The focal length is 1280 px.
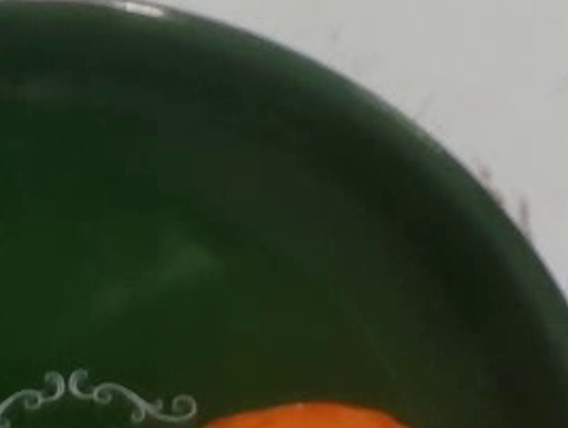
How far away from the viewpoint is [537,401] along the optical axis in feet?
0.87

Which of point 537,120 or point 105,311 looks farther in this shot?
point 537,120

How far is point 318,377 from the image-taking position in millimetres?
281

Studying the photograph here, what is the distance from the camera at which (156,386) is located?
0.27 m

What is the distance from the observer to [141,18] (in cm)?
29.1

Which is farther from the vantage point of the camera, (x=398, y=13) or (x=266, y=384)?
(x=398, y=13)

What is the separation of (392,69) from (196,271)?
0.09 m

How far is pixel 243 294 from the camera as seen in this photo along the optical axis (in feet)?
0.94

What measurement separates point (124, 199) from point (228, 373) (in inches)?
1.88

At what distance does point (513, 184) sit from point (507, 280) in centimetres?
5.8

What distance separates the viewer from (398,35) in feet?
1.13

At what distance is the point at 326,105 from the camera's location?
28.9 centimetres

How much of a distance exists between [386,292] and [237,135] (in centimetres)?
5.0

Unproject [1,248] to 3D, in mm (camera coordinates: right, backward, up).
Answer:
(-63, -282, -7)

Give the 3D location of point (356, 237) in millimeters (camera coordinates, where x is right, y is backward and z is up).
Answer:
(16, -290, -5)

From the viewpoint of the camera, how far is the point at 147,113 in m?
0.30

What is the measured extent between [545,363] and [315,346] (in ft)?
0.16

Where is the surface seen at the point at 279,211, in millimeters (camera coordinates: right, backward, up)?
(-1, -294, 0)

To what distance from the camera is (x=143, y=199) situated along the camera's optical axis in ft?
0.96

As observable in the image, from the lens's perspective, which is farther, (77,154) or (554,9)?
(554,9)

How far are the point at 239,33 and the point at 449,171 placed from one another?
2.26 inches
